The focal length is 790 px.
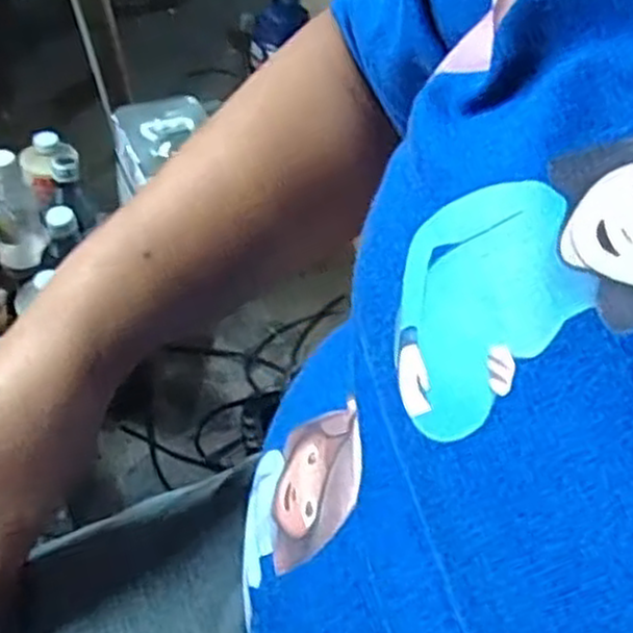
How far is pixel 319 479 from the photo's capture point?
0.776 ft

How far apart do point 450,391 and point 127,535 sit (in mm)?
225

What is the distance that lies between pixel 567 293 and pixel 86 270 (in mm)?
200

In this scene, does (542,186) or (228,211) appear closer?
(542,186)

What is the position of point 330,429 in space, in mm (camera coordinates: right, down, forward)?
(4, 33, 247)

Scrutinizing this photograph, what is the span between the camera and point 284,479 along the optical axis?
251mm

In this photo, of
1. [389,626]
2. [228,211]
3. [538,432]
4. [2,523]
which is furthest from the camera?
[228,211]

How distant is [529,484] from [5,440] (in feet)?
0.644

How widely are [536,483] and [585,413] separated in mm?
16

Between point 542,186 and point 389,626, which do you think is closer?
point 542,186

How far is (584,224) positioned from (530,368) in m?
0.033

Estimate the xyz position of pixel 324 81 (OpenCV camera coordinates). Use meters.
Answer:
(0.003, -0.101, 0.327)

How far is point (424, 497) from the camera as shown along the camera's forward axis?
176 millimetres

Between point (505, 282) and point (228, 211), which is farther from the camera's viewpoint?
point (228, 211)

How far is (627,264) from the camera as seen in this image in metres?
0.158

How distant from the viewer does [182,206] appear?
1.029ft

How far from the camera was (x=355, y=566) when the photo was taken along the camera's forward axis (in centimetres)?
21.0

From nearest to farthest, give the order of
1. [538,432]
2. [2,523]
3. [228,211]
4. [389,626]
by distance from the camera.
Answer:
[538,432] < [389,626] < [2,523] < [228,211]

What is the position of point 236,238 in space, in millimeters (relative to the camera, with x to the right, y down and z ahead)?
(-33, -32, 317)

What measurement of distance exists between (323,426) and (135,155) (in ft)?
2.231

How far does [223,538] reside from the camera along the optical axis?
339 mm

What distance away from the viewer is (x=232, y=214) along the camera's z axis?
31.6 centimetres

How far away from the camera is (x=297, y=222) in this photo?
1.075ft
